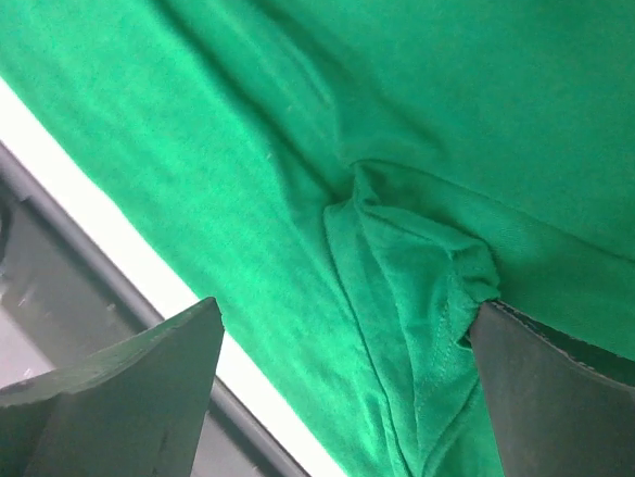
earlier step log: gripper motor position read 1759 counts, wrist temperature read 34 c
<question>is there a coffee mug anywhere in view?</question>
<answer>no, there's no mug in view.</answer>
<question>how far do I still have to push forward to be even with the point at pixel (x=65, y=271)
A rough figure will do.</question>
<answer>about 9 cm</answer>
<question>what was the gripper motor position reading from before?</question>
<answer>1759 counts</answer>
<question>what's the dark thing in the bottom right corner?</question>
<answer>a gripper finger</answer>
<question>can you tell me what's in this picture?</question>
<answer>a close-up of green fabric bunched up near two dark gripper fingers, with a white strip and a blurry grey area off to the left.</answer>
